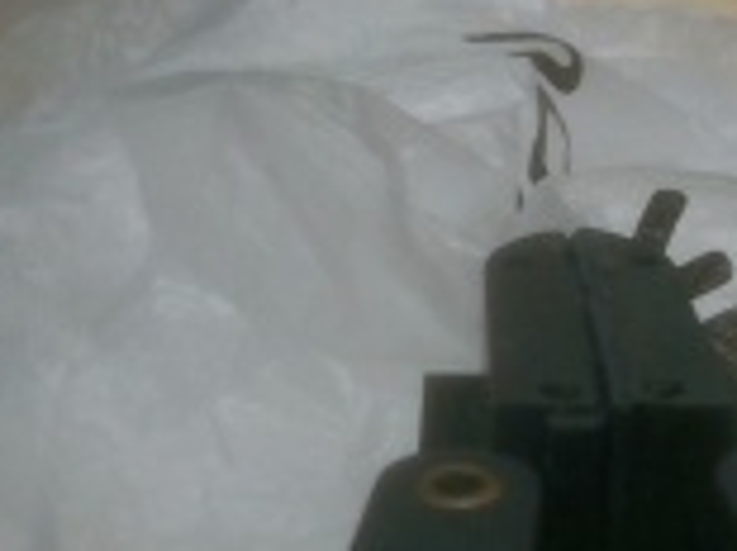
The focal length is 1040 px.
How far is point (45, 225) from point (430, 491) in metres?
0.294

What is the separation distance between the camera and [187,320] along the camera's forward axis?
1.055ft

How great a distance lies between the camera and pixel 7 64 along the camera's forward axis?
1.168 feet

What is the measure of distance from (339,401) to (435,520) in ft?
0.767

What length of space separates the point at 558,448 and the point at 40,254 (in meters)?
0.289

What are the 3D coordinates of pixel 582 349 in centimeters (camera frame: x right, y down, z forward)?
(1.9, 0.6, 8.8)

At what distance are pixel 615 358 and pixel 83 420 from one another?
0.240 metres

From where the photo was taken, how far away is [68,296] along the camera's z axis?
1.092ft

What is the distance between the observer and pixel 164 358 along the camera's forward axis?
0.315 meters

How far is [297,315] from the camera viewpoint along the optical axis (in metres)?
0.313

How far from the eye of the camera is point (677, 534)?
78 millimetres

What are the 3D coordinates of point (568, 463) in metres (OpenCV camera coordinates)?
(0.015, 0.014, 0.078)

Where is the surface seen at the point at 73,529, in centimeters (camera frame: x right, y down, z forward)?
(-7.4, 6.5, 27.6)

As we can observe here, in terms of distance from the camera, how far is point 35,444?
29.6cm

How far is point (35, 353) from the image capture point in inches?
12.52

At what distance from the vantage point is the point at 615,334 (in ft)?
0.290
